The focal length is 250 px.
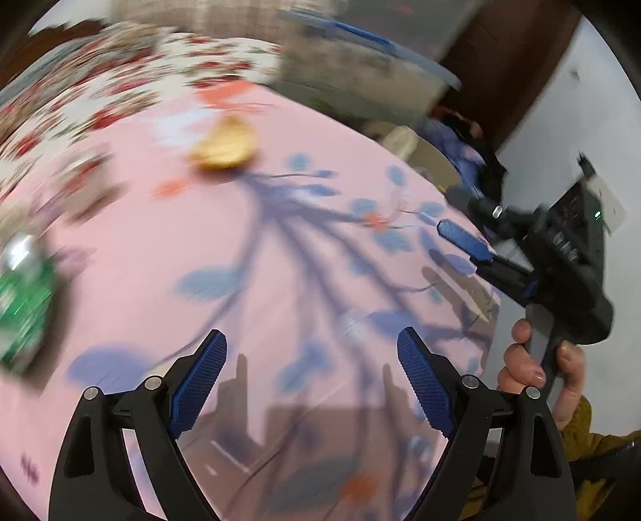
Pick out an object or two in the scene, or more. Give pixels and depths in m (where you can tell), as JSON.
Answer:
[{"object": "red-flowered quilt", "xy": [100, 80]}, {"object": "green packet", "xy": [24, 305]}, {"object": "pink floral bedsheet", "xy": [168, 249], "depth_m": 0.164}, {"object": "yellow crumpled wrapper", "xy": [225, 145], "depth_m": 0.223}]

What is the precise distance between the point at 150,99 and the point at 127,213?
0.518 m

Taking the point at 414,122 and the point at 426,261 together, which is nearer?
the point at 426,261

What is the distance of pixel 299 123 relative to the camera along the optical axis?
1.047 ft

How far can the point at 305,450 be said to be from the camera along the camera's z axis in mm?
121

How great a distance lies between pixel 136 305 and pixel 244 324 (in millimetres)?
79

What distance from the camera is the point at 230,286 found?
6.43 inches

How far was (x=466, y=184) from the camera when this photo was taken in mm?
724

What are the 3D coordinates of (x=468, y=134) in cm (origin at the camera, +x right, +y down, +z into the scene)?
(55.4, -48.5, 65.7)

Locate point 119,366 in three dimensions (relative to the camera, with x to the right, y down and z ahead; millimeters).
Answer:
(-123, 62, 110)

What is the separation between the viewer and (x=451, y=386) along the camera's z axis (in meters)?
0.068

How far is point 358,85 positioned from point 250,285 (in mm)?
548

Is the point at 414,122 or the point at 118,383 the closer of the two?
the point at 118,383

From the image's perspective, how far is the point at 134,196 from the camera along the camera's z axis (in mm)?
180

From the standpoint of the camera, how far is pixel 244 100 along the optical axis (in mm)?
341

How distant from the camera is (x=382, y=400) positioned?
15.0cm

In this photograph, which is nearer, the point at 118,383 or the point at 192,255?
the point at 118,383

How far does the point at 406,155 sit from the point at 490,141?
1.014 m
